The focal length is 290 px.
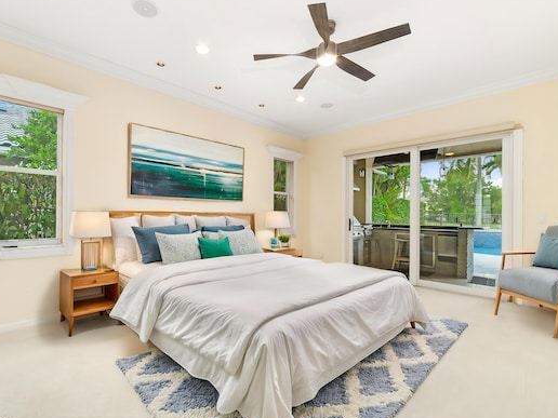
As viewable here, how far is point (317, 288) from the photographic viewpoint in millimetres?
2187

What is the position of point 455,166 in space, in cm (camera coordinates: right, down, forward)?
(259, -62, 456)

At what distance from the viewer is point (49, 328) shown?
270 cm

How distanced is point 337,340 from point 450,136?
12.1 feet

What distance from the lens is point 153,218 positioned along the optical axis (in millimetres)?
3459

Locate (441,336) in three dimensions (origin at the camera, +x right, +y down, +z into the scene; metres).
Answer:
(1.48, 1.17, 2.78)

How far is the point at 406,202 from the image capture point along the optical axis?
4.93 metres

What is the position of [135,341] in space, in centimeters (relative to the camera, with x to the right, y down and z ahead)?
(-129, 119, 253)

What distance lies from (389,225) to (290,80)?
9.61ft

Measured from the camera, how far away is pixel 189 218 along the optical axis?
3.83 metres

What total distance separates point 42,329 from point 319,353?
2.71 m

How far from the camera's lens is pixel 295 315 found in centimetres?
172

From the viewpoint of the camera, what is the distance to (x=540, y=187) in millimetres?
3762

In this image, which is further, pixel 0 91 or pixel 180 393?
pixel 0 91

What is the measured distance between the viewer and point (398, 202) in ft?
16.5

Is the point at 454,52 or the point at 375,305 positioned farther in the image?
the point at 454,52

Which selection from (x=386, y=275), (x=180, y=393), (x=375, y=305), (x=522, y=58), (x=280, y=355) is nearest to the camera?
(x=280, y=355)

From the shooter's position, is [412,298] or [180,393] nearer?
[180,393]

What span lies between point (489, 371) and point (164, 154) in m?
3.93

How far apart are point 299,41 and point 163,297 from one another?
264 centimetres

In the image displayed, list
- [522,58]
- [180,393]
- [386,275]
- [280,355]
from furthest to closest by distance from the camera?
[522,58] → [386,275] → [180,393] → [280,355]

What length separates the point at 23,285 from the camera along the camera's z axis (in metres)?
2.69

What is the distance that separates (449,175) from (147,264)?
4.37 metres
